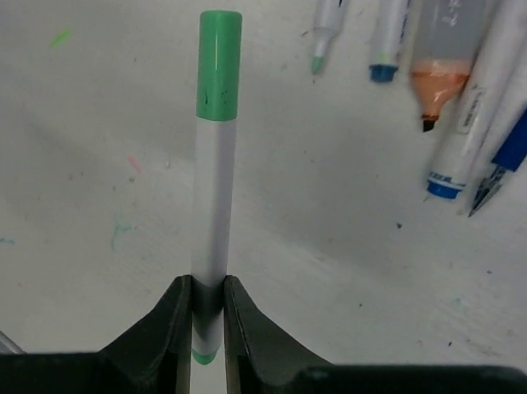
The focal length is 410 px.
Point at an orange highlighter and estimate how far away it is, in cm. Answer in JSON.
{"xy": [446, 44], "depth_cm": 16.8}
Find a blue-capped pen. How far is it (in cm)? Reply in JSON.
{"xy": [513, 152], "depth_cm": 17.0}
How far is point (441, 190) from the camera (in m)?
0.180
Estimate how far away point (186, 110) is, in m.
0.235
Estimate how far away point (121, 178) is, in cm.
26.2
